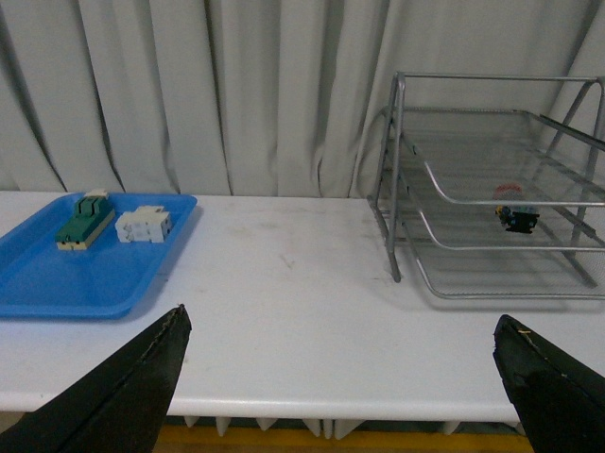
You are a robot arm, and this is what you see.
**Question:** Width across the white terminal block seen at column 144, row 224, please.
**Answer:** 0.084 m.

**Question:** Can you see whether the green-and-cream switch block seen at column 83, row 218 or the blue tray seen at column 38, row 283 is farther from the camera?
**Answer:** The green-and-cream switch block.

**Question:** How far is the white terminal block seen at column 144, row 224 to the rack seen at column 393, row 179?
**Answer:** 0.386 m.

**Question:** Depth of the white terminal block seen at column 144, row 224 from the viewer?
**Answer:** 0.586 m.

